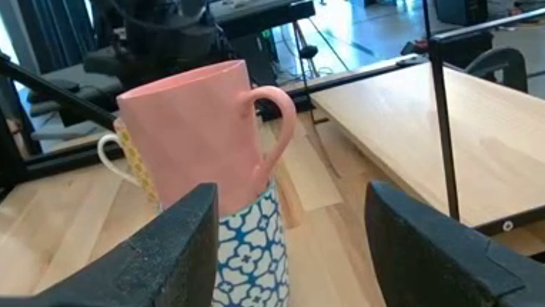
Question: Check whether pixel (283,164) lies at a greater depth than pixel (2,2). Format: JSON
Answer: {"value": false}

Question: Work out how far pixel (411,259) is from pixel (24,267). Answer in centimeters. Format: JSON
Answer: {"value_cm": 52.1}

Question: what is distance of pixel (24,267) to the camera
Answer in centimeters. Format: JSON
Answer: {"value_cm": 50.1}

Question: Need depth of pixel (492,243) from the camera. Answer in centimeters. Format: JSON
Answer: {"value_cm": 7.7}

Question: Tell me the distance between pixel (2,2) and pixel (283,164). Answer in centimeters. Format: JSON
Answer: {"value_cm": 468.2}

Question: Find the distance between pixel (86,89) and the camera. Answer in centimeters. Format: JSON
Answer: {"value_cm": 100.6}

Question: Need depth of pixel (304,156) from the camera. Answer in centimeters. Format: JSON
Answer: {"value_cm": 60.6}

Question: Find the depth of pixel (411,259). Answer in centimeters. Format: JSON
Answer: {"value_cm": 8.4}

